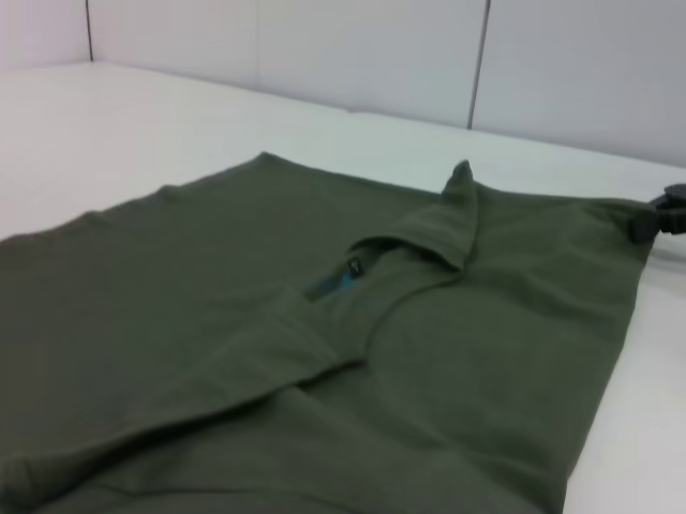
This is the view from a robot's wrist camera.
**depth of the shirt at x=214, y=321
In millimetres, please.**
Approximately 409 millimetres.

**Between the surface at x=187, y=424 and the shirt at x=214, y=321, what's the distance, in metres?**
Approximately 0.103 metres.

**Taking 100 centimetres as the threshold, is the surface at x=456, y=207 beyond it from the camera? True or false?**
False.

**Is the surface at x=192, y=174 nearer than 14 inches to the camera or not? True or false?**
False.

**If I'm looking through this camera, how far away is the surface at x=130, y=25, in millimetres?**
Approximately 1217 millimetres.

